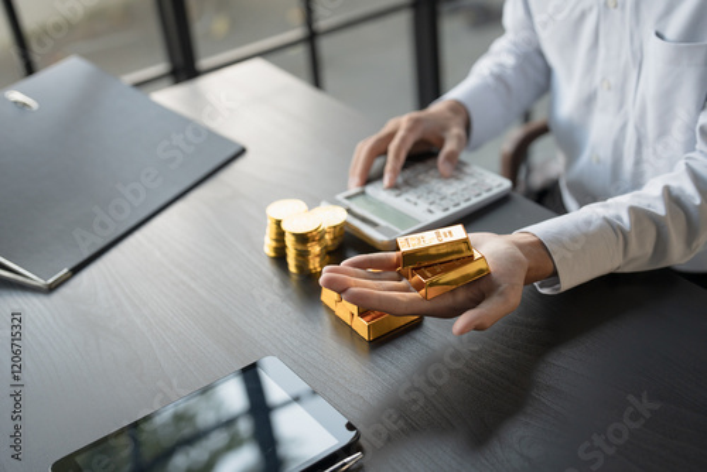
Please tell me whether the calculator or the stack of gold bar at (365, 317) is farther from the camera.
the calculator
